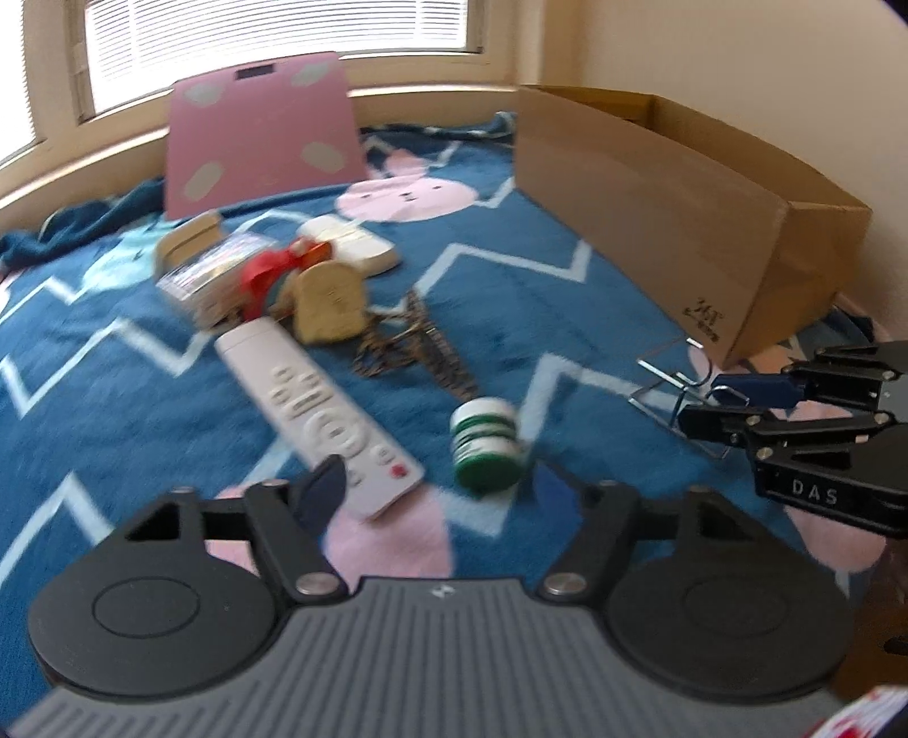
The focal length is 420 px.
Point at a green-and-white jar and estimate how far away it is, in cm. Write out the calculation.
Pixel: (486, 449)
Edges: (479, 398), (496, 493)
Size in the image = √((496 − 479)² + (493 − 398)²) = 97 px
Real size ≈ 4.4 cm
Distance from the camera = focal length × real size / size in the image = 420 × 4.4 / 97 = 19.1 cm
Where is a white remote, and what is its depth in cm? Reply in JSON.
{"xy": [318, 409], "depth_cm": 20.6}
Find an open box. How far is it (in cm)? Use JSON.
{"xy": [653, 216], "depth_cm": 27.6}
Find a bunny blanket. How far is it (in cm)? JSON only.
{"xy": [114, 352], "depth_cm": 24.8}
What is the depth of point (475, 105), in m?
0.581
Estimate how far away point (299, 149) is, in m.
0.463
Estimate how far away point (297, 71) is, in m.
0.475
